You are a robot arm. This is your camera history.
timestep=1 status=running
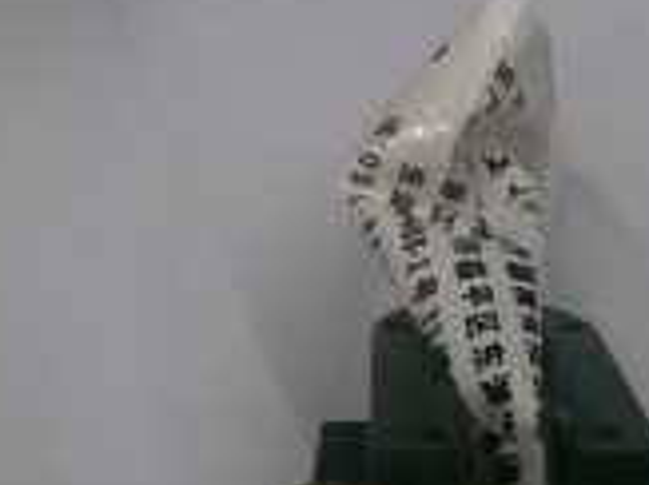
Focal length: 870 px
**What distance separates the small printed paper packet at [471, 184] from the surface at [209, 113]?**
6.8 centimetres

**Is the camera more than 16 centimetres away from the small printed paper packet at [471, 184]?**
no

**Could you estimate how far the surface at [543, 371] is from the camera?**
8.3 centimetres

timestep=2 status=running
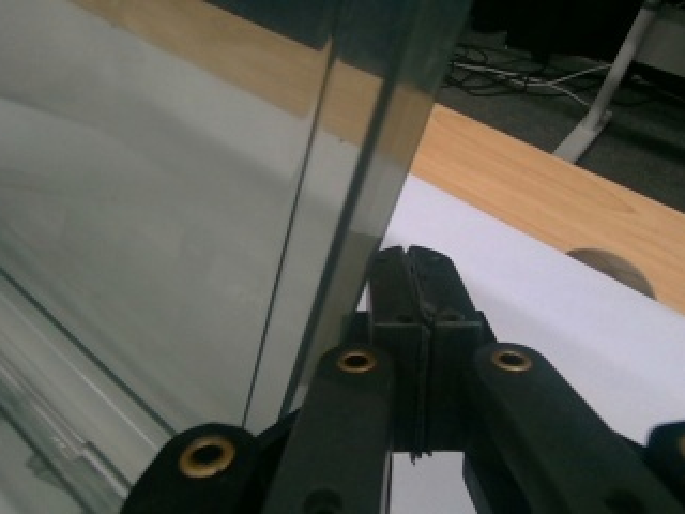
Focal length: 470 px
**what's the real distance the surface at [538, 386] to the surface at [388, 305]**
2.9 centimetres

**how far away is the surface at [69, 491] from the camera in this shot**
14.0 centimetres

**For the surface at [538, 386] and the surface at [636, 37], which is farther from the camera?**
the surface at [636, 37]

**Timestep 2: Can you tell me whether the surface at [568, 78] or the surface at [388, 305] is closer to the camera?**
the surface at [388, 305]

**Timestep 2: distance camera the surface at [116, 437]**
14.8 centimetres

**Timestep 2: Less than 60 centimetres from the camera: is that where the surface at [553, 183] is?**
yes

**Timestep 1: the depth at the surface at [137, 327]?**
12.6 centimetres

